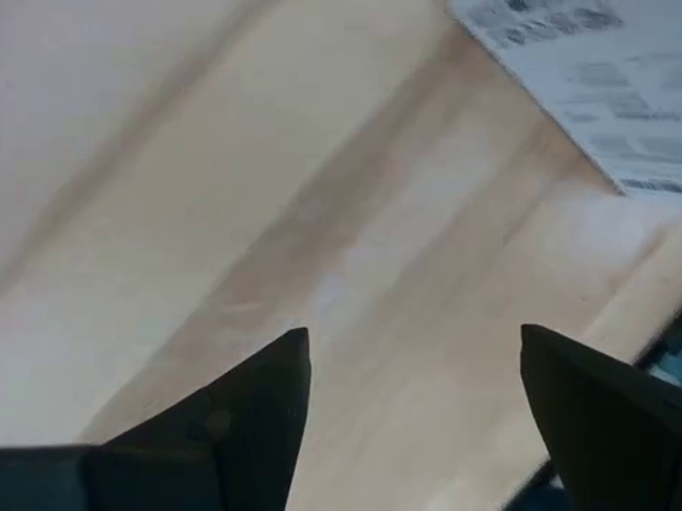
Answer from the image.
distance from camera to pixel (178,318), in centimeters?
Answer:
Pixel (178,318) sits about 14.3 cm away.
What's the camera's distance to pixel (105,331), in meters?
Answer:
Pixel (105,331) sits about 0.137 m away.
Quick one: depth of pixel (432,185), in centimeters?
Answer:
It's about 15.6 cm away.
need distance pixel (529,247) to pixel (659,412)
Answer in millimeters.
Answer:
Just about 123 mm.
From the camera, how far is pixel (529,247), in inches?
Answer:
7.0 in from the camera.
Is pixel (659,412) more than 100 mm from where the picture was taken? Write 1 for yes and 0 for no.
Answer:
0
